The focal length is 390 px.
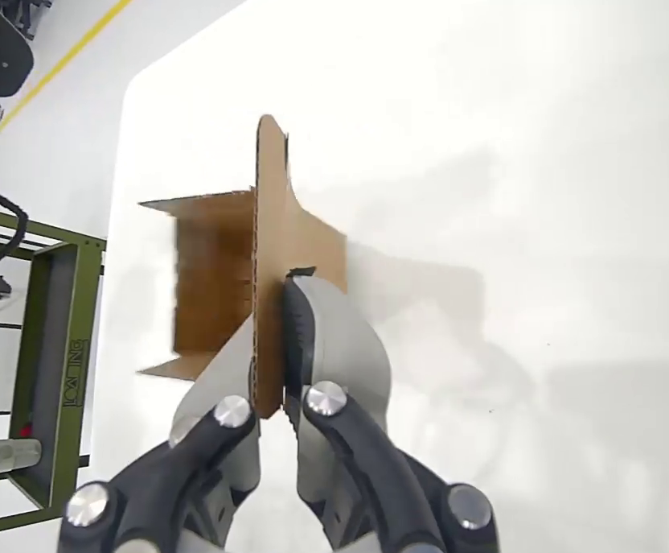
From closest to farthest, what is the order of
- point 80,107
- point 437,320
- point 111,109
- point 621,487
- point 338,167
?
point 621,487 → point 437,320 → point 338,167 → point 111,109 → point 80,107

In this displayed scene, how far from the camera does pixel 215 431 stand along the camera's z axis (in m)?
0.08

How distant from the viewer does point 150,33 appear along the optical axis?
6.030 feet

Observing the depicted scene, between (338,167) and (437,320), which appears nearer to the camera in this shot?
(437,320)

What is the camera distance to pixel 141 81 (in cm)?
48.3

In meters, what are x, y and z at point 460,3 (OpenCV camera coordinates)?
(0.082, -0.180, 0.267)

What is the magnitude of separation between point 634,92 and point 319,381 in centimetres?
22.9

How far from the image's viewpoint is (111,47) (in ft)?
6.75

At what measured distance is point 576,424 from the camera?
19.9cm

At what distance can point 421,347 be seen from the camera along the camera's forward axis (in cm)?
24.8

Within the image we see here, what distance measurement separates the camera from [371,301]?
271 millimetres

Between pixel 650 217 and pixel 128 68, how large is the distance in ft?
7.64

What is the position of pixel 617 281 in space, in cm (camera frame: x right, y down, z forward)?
(14.0, 0.2, 19.9)

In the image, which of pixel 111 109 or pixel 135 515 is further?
pixel 111 109

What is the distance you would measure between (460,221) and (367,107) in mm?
117

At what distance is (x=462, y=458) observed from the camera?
0.23 meters

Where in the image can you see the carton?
(220, 280)

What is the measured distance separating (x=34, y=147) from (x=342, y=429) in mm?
3302
